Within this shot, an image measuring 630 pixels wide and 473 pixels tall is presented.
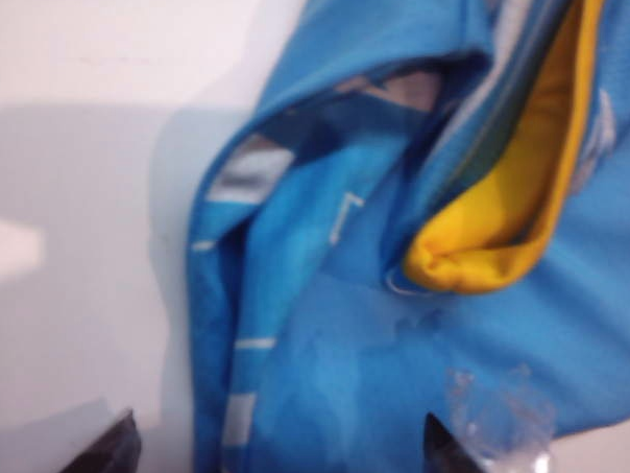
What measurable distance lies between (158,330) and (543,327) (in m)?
0.12

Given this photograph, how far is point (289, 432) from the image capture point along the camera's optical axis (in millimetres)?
118

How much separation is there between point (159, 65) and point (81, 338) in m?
0.07

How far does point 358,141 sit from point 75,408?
0.09 m

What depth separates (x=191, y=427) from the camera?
11.6cm

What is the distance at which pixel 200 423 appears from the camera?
0.12 m

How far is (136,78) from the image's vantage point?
0.11 meters

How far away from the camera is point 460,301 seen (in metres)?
0.14

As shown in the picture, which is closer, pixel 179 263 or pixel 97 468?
pixel 97 468

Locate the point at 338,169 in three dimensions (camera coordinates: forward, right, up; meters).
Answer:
(0.111, 0.006, 0.016)

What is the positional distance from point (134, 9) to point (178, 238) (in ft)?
0.18

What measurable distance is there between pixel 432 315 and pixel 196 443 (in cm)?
7.3

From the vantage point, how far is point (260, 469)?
0.12m

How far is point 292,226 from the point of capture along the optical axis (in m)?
0.11

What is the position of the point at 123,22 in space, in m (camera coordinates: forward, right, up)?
(0.110, -0.044, 0.049)

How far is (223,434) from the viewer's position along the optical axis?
111 mm

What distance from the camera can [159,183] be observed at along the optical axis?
0.371 ft

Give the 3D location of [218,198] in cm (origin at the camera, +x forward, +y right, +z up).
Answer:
(10.6, -2.2, 0.8)

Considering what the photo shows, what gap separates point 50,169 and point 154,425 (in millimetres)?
63

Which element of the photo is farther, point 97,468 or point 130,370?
point 130,370
